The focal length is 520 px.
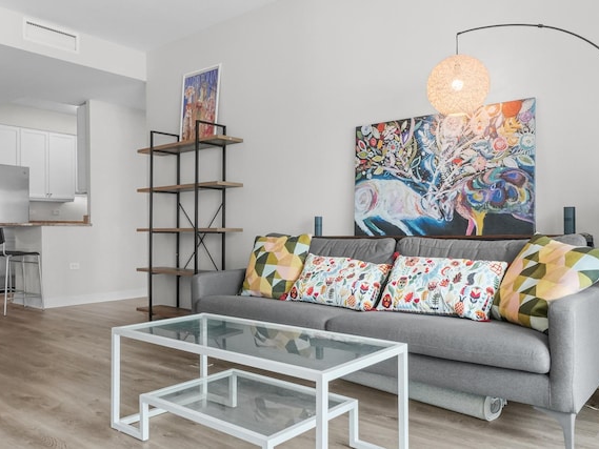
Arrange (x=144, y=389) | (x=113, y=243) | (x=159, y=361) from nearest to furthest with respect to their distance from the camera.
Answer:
1. (x=144, y=389)
2. (x=159, y=361)
3. (x=113, y=243)

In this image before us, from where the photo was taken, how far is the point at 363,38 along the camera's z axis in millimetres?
3857

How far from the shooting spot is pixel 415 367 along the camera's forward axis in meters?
2.45

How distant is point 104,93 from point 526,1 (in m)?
4.64

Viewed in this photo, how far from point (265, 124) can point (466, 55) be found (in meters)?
1.79

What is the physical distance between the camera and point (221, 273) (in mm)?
3646

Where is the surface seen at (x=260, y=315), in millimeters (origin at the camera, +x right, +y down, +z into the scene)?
(-232, 544, 3099)

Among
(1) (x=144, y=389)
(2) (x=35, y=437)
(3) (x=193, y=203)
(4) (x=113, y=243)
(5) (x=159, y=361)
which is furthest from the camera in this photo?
(4) (x=113, y=243)

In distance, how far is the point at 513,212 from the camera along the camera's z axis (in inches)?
124

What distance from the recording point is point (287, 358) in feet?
6.00

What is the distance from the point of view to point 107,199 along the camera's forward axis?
21.5 ft

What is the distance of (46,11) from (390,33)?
9.85 feet

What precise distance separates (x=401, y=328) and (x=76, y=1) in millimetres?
3818

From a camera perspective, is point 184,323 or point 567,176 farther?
point 567,176

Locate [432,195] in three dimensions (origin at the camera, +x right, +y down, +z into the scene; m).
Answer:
(0.88, -0.19, 3.46)

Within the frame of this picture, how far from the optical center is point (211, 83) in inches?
194

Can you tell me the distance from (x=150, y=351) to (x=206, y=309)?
681 mm

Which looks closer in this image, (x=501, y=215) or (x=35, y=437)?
(x=35, y=437)

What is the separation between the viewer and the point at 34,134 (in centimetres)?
759

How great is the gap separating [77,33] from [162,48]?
83cm

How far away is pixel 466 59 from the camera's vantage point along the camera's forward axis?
300 cm

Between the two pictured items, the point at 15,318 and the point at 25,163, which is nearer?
the point at 15,318

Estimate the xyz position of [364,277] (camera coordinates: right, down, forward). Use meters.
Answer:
(0.38, 0.31, 3.05)
